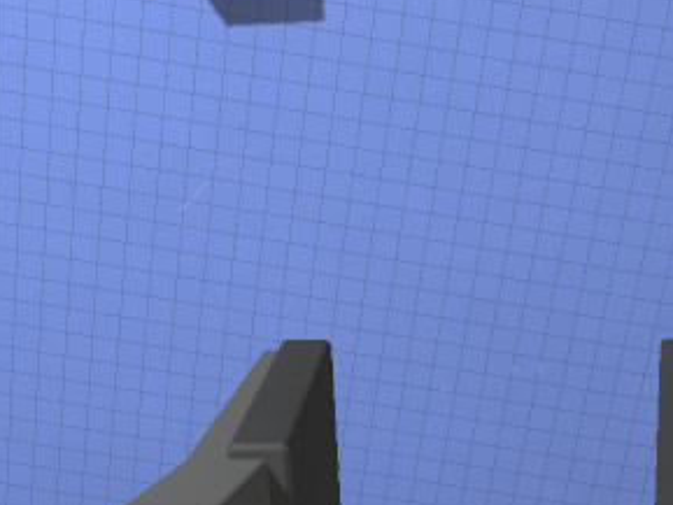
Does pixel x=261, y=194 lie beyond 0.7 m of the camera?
No
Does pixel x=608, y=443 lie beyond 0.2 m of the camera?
Yes
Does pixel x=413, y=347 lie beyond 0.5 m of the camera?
No
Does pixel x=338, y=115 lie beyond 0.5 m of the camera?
No
